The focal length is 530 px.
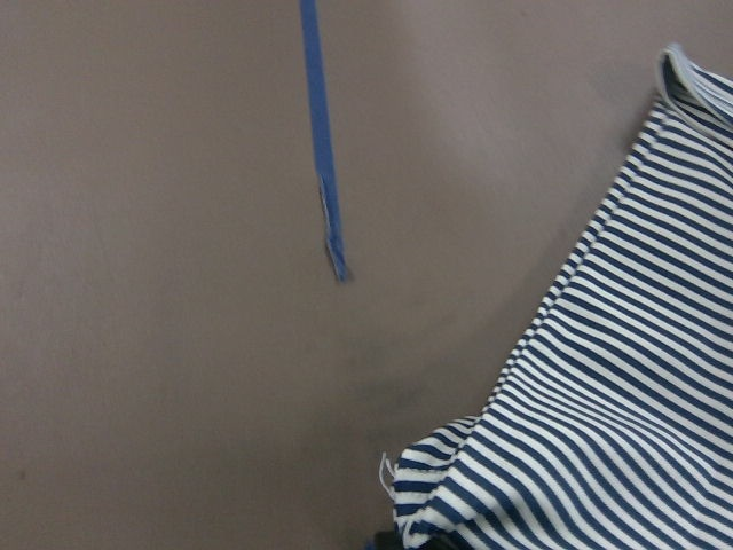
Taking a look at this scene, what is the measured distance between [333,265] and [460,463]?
0.355 ft

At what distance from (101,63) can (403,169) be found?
0.208 metres

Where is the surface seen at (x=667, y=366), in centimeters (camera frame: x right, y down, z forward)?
(12.1, 3.5, 21.4)

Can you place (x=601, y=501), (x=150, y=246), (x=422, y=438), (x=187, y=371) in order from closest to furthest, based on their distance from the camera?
(x=601, y=501) → (x=422, y=438) → (x=187, y=371) → (x=150, y=246)

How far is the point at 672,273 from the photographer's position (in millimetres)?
230

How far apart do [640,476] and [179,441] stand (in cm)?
18.5

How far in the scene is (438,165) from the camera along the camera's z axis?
270 mm

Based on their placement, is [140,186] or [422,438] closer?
[422,438]

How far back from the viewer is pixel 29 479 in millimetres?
233

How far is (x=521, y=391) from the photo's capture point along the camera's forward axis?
0.213 meters

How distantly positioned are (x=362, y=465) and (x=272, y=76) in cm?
22.0

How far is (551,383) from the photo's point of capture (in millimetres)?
216

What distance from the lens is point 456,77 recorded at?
0.291 meters

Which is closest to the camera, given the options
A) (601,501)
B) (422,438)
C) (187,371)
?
(601,501)

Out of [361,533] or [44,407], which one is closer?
[361,533]

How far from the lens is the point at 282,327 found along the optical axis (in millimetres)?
246

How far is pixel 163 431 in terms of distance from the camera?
0.767 feet

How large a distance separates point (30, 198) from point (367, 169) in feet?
0.618

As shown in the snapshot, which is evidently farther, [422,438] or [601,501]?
[422,438]

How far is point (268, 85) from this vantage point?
30.5 cm

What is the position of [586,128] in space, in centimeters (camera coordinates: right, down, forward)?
(11.1, -7.5, 26.8)

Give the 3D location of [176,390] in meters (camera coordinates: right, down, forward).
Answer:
(-0.086, 0.050, 0.240)

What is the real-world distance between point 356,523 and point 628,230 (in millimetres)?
173
